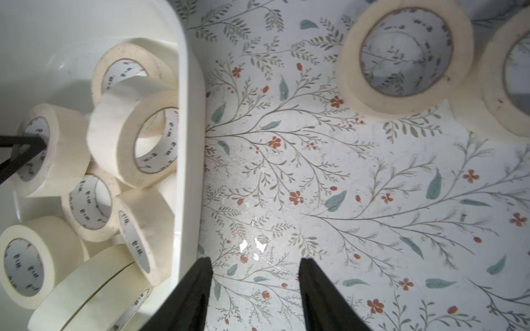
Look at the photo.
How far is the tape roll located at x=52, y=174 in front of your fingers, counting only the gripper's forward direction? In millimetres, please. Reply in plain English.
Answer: Looks like 138 millimetres.
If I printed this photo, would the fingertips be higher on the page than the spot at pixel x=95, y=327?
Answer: Yes.
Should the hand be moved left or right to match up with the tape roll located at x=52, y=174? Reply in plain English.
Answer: I'd say left.
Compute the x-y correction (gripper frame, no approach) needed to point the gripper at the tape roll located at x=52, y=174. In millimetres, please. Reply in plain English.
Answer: It's 259 millimetres left and 29 millimetres down in the gripper's frame.
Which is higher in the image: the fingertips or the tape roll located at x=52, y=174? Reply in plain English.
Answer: In the image, the tape roll located at x=52, y=174 appears higher than the fingertips.
